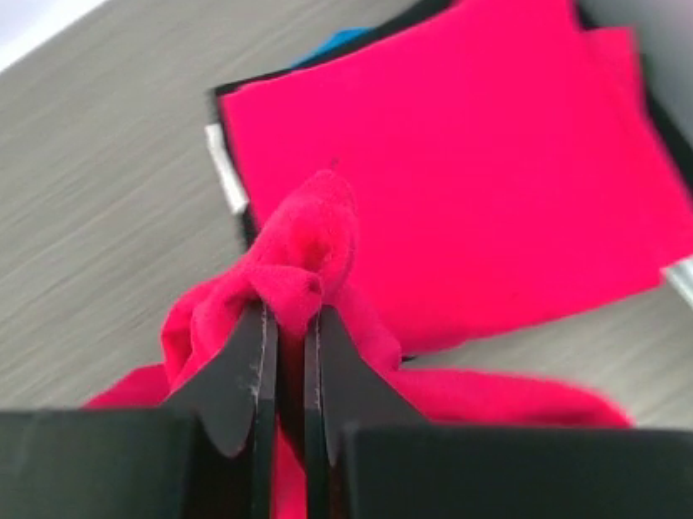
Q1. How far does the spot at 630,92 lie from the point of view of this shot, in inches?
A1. 15.3

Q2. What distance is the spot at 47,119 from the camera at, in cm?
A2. 59.1

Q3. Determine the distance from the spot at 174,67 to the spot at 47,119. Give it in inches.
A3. 5.2

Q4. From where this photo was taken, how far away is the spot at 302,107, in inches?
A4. 16.8

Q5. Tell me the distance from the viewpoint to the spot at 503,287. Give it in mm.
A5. 380

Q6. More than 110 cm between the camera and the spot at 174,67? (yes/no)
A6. no

